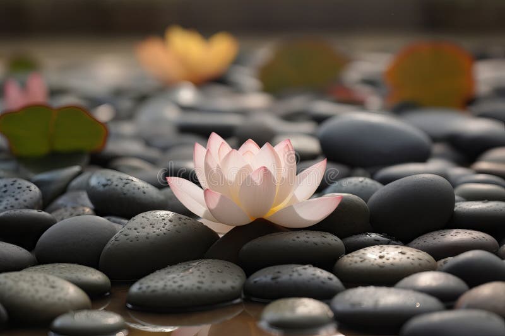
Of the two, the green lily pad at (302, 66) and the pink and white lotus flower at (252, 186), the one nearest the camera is the pink and white lotus flower.
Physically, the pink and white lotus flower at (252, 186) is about twelve centimetres in length.
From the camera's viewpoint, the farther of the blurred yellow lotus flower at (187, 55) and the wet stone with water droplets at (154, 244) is the blurred yellow lotus flower.
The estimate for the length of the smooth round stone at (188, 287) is seven centimetres.
